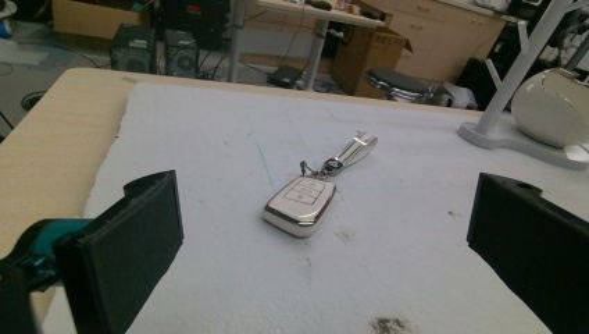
Input: depth from camera for the surface at 421,270
[centimetres] Digits only.
Output: 22.2
Input: ok so the surface at 428,32 and the fob at 300,202, which one is further away from the camera in this shot
Output: surface at 428,32
Input: how far between the fob at 300,202 and the surface at 181,201
[centimetres] Digits only.
Output: 9.0
Input: In this image, which is closer: the surface at 15,234 or the surface at 39,134?
Output: surface at 15,234
